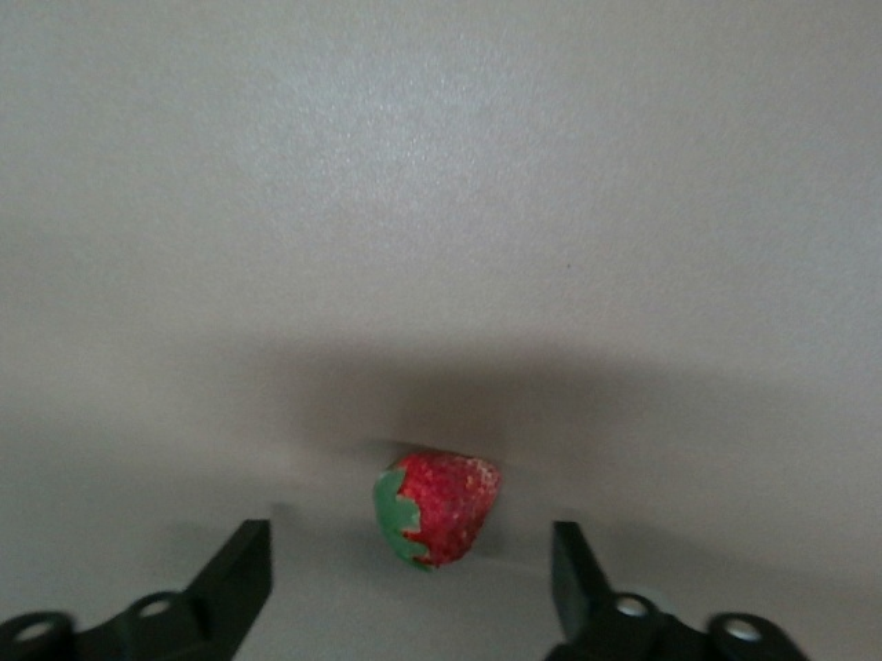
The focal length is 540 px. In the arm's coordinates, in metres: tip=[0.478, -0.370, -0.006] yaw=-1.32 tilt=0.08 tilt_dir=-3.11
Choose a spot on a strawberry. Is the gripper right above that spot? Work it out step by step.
Strawberry: at (433, 496)
Going straight down, the gripper lands at: (411, 538)
Gap right in the picture ≈ 0.008 m
Gap up in the picture ≈ 0.025 m
Picture right, in the arm's axes = (cos(yaw), sin(yaw)) = (cos(-1.32), sin(-1.32)) = (0.248, -0.969)
Picture up, in the arm's axes = (-sin(yaw), cos(yaw)) = (0.969, 0.248)
Move = gap right × picture right + gap up × picture up = 0.008 × (0.248, -0.969) + 0.025 × (0.969, 0.248) = (0.026, -0.002) m
Target = tip + move = (0.478, -0.370) + (0.026, -0.002) = (0.504, -0.372) m
Length of the move = √(0.026² + (-0.002)²) = 0.026 m
Lined up (within 0.02 m)? 0.026 ≥ 0.02, so no
